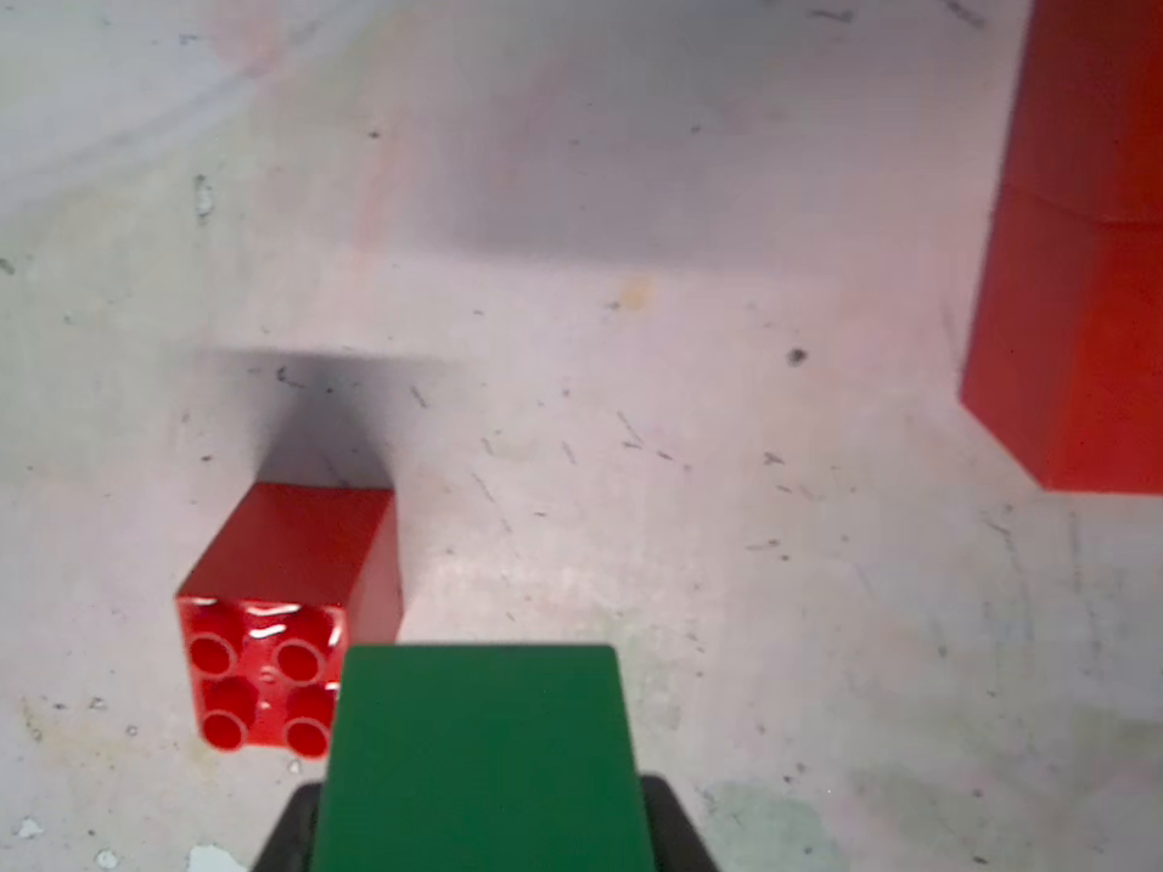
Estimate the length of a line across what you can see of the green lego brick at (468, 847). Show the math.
Actual size ≈ 3.0 cm
Opposite edges: (314, 847), (651, 847)
Size in pixels = 651 - 314 = 337 px
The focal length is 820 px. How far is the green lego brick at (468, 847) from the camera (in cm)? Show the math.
Depth = focal length · actual size / size in pixels = 820 · 3.0 / 337 = 7.3 cm
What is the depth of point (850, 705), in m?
0.180
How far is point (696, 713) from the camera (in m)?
0.186
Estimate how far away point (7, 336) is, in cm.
18.1
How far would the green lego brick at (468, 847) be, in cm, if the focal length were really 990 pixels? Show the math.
Depth = focal length · actual size / size in pixels = 990 · 3.0 / 337 = 8.8 cm
